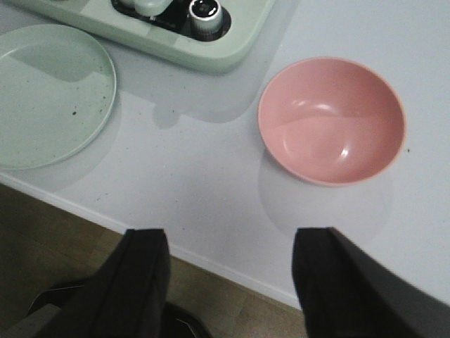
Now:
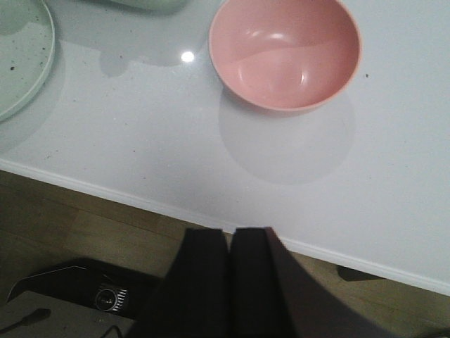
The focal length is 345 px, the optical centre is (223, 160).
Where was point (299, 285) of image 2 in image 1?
on the gripper
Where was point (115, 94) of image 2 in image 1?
[164, 145]
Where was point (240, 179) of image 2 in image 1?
[275, 240]
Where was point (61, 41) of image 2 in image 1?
[120, 91]
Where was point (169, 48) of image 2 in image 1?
[217, 105]
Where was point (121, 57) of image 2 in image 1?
[173, 110]
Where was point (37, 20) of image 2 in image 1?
[101, 70]
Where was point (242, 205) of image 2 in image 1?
[275, 268]
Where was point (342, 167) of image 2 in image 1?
[377, 240]
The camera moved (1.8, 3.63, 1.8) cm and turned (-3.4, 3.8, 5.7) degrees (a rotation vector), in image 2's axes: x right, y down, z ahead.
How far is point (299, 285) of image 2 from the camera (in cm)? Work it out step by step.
Match in image 1: it moves with the camera, so can't triangulate
Estimated depth ≈ 7.8 cm
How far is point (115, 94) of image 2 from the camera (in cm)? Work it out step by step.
Match in image 1: (164, 145)
Lens distortion: small
Corrected for the turn = (164, 145) rotated by (3.4, -3.8, -5.7) degrees = (138, 131)
Parallax in y = 131 - 94 = 37 px
Pixels from centre = 131 - 160 = -29 px
Depth = (focal length * move down - pixels from centre * move ahead) / parallax = (345 * 3.63 - (-29) * 1.8) / 37 = (1252.35 - (-52.2)) / 37 = 1304.55 / 37 = 35.3 cm
